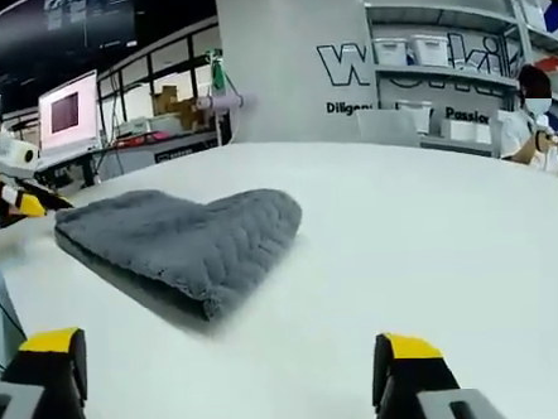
1. What's the camera depth reading for the towel at (186, 235)? Report lengths in millimetres.
around 260 millimeters
2. Find the distance between the table at (432, 249) and the surface at (72, 35). Report lengths in millimetres.
around 1021 millimeters
3. Along the viewing direction, how far away is the table at (432, 249)? Report lengths in millimetres.
around 278 millimeters
4. How far back from the lens is the monitor at (68, 111)? Report lengths in millimetres.
around 630 millimeters
5. How far from the camera would you say the surface at (283, 116) is? Report lengths in millimetres.
around 2840 millimeters
